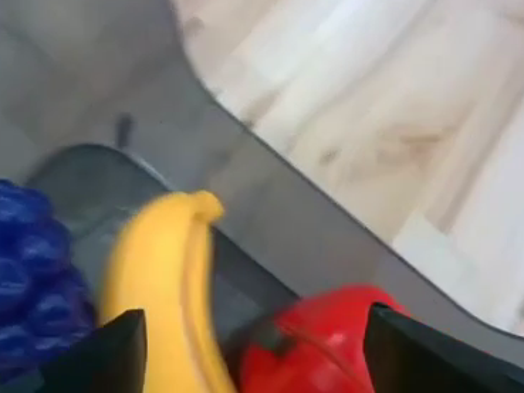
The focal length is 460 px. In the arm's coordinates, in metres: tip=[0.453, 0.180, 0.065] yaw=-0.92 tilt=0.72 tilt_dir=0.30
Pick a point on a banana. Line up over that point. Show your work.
Banana: at (171, 328)
Spot straight below the gripper: (219, 340)
Error right in the image ≈ -0.015 m
Error up in the image ≈ 0.003 m
Image right, in the arm's axes = (cos(yaw), sin(yaw)) = (cos(-0.92), sin(-0.92)) = (0.606, -0.796)
Image up, in the arm's axes = (-sin(yaw), cos(yaw)) = (0.796, 0.606)
Move = error right * image right + error up * image up = -0.015 * (0.606, -0.796) + 0.003 * (0.796, 0.606) = (-0.007, 0.014) m
New position = tip + move = (0.453, 0.180) + (-0.007, 0.014) = (0.446, 0.194) m
Distance to move = sqrt((-0.007)^2 + 0.014^2) = 0.016 m
Lined up before the move (within 0.02 m)? 0.016 < 0.02, so yes
